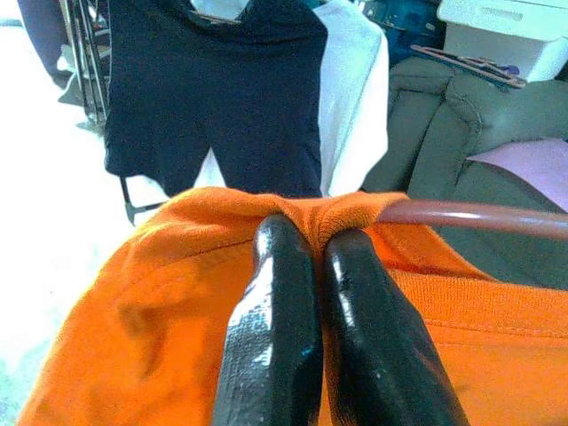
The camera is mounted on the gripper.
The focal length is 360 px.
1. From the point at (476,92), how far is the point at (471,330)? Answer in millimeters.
They're about 1034 mm apart.
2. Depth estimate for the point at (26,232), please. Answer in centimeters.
Roughly 100.3 cm from the viewpoint.
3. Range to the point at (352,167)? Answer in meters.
The point at (352,167) sits about 0.745 m away.
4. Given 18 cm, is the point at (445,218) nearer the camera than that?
Yes.
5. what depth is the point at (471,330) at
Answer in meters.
It's 0.105 m away.
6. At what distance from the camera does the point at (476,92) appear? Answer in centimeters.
96.6 cm.
